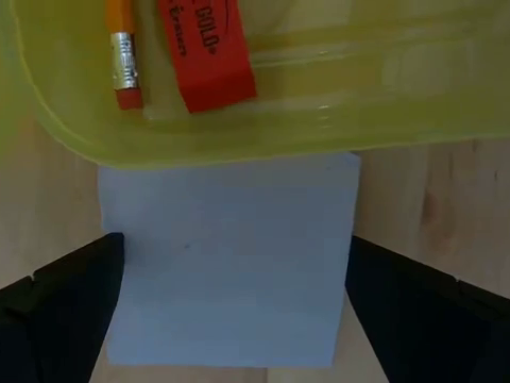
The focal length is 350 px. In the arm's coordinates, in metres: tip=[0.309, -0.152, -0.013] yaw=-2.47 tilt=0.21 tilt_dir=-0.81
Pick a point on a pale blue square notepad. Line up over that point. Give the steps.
Pale blue square notepad: pixel (237, 228)
Spot straight below the gripper: (239, 255)
Error right in the image ≈ -0.001 m
Error up in the image ≈ 0.010 m
Image right, in the arm's axes = (cos(yaw), sin(yaw)) = (cos(-2.47), sin(-2.47)) = (-0.783, -0.622)
Image up, in the arm's axes = (-sin(yaw), cos(yaw)) = (0.622, -0.783)
Move = error right × image right + error up × image up = -0.001 × (-0.783, -0.622) + 0.010 × (0.622, -0.783) = (0.007, -0.007) m
Goal = tip + move = (0.309, -0.152) + (0.007, -0.007) = (0.316, -0.159) m
Distance to move = √(0.007² + (-0.007)²) = 0.010 m
Lined up before moving (within 0.02 m)? 0.010 < 0.02, so yes
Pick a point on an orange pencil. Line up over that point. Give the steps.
Orange pencil: pixel (121, 42)
Spot straight below the gripper: (239, 255)
Error right in the image ≈ -0.032 m
Error up in the image ≈ 0.061 m
Image right, in the arm's axes = (cos(yaw), sin(yaw)) = (cos(-2.47), sin(-2.47)) = (-0.783, -0.622)
Image up, in the arm's axes = (-sin(yaw), cos(yaw)) = (0.622, -0.783)
Move = error right × image right + error up × image up = -0.032 × (-0.783, -0.622) + 0.061 × (0.622, -0.783) = (0.063, -0.028) m
Goal = tip + move = (0.309, -0.152) + (0.063, -0.028) = (0.372, -0.180) m
Distance to move = √(0.063² + (-0.028)²) = 0.069 m
Lined up before moving (within 0.02 m)? 0.069 ≥ 0.02, so no
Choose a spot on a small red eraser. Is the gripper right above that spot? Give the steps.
Small red eraser: pixel (201, 21)
Spot straight below the gripper: (239, 255)
Error right in the image ≈ -0.012 m
Error up in the image ≈ 0.064 m
Image right, in the arm's axes = (cos(yaw), sin(yaw)) = (cos(-2.47), sin(-2.47)) = (-0.783, -0.622)
Image up, in the arm's axes = (-sin(yaw), cos(yaw)) = (0.622, -0.783)
Move = error right × image right + error up × image up = -0.012 × (-0.783, -0.622) + 0.064 × (0.622, -0.783) = (0.049, -0.043) m
Goal = tip + move = (0.309, -0.152) + (0.049, -0.043) = (0.358, -0.195) m
Distance to move = √(0.049² + (-0.043)²) = 0.065 m
Lined up (within 0.02 m)? 0.065 ≥ 0.02, so no
